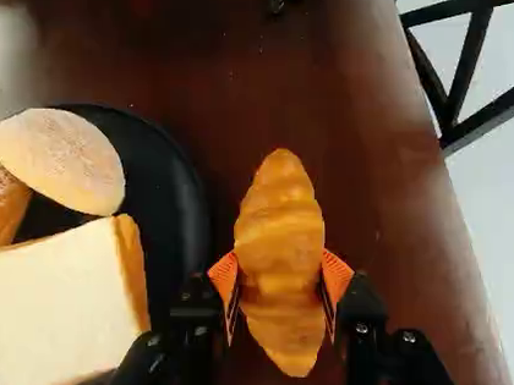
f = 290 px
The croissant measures 48 millimeters across.
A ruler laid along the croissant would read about 137 millimeters.
